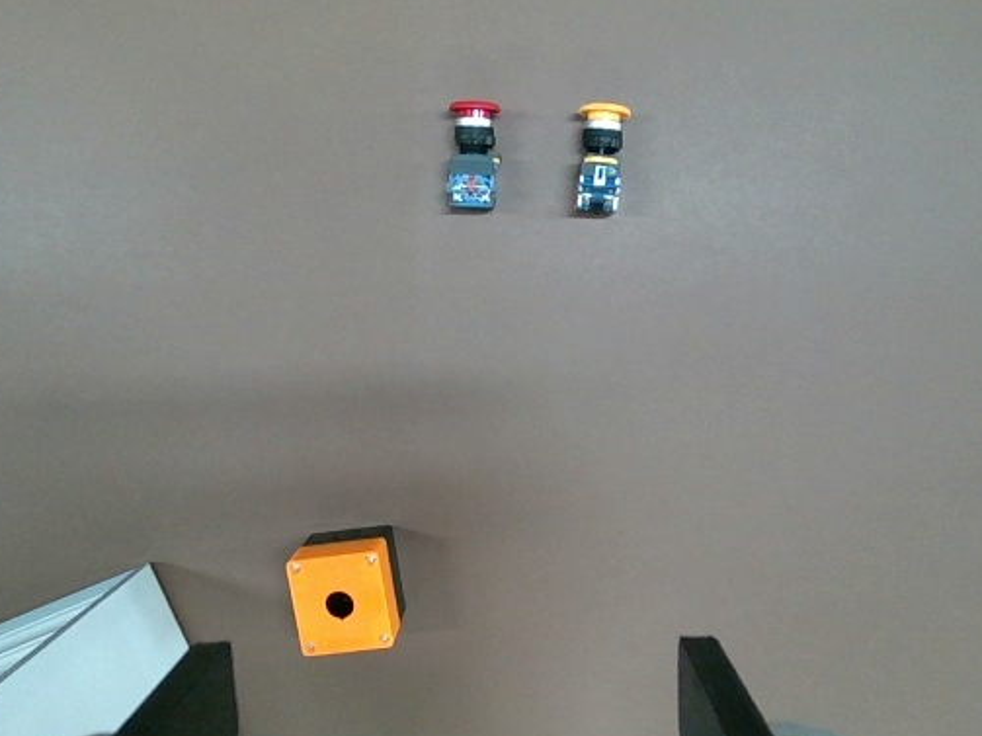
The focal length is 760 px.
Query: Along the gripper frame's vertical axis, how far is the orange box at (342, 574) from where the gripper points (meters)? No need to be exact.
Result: down by 0.14 meters
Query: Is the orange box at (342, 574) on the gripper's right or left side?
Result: left
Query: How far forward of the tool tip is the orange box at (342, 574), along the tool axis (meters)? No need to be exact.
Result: 0.40 meters
